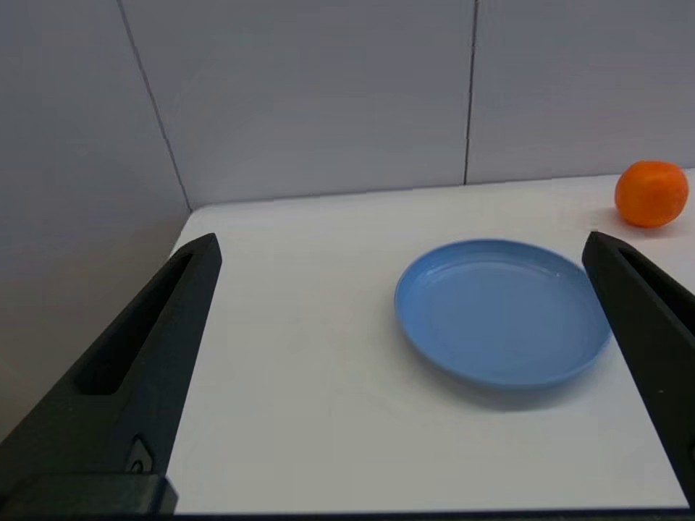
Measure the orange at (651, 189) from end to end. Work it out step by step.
Actual size ~ 7.6 cm
Opposite edges: (651, 161), (651, 227)
Size in the image = 227 - 161 = 66 px
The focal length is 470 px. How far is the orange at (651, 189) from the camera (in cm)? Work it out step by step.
Distance = focal length * actual size / size in the image = 470 * 7.6 / 66 = 54.1 cm
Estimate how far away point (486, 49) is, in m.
0.562
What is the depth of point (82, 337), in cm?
84.1
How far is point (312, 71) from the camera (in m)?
0.572
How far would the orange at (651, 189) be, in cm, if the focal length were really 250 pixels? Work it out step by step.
Distance = focal length * actual size / size in the image = 250 * 7.6 / 66 = 28.8 cm
